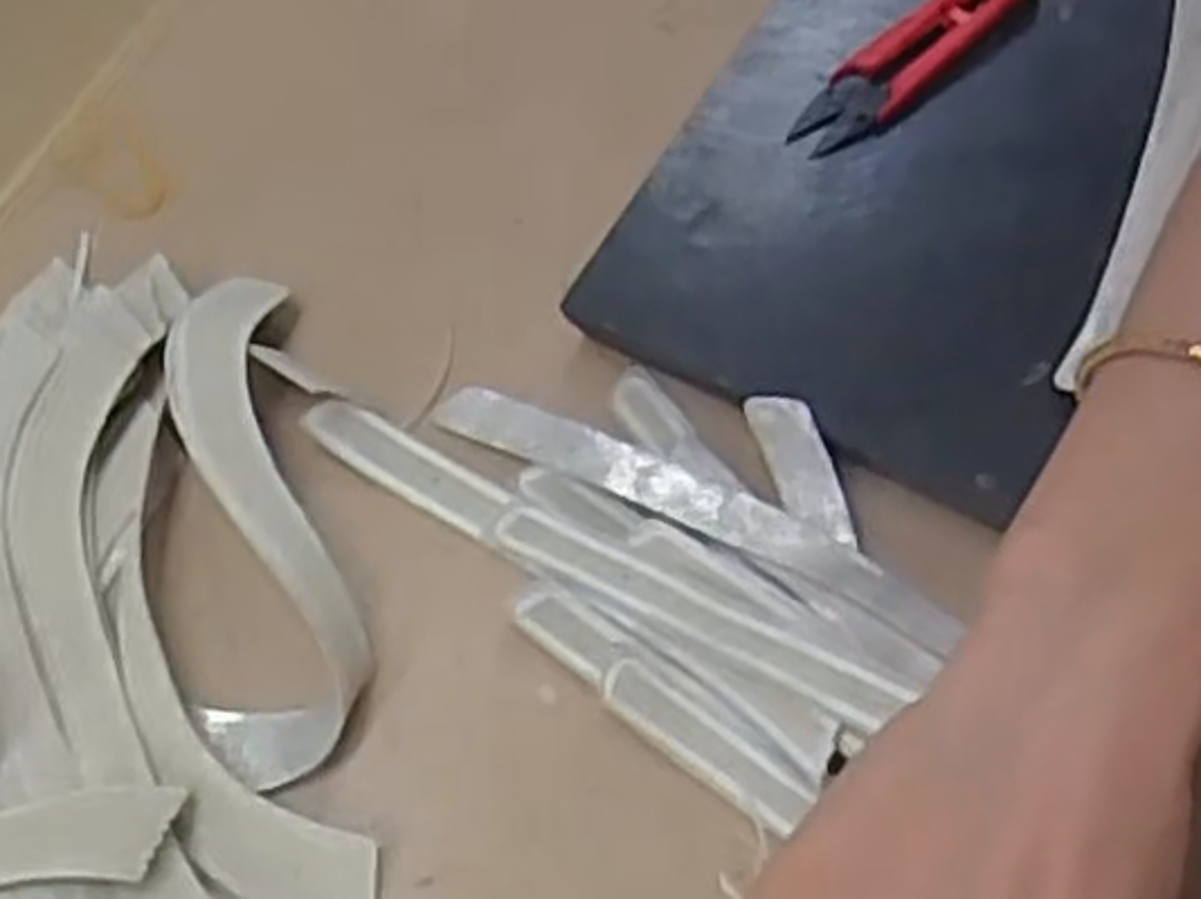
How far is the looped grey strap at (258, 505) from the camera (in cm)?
45.4
